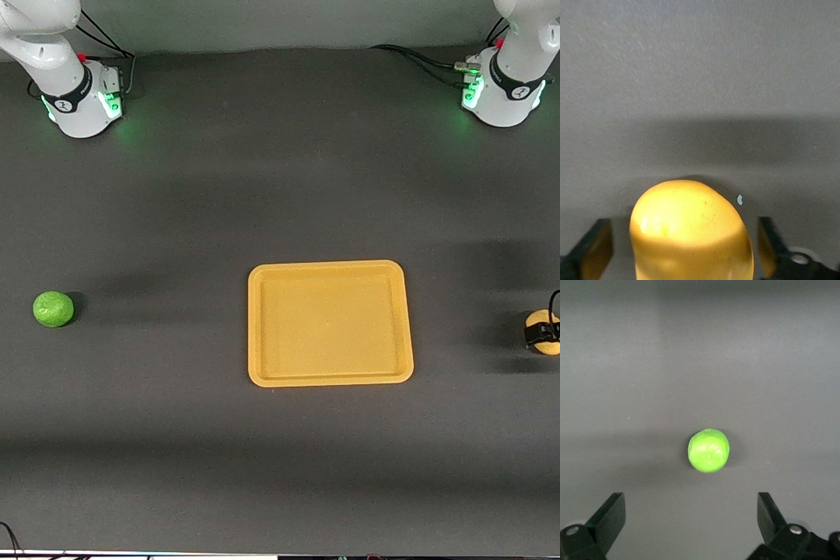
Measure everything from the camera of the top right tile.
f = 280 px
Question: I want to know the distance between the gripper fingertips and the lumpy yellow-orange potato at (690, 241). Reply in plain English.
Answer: approx 39 millimeters

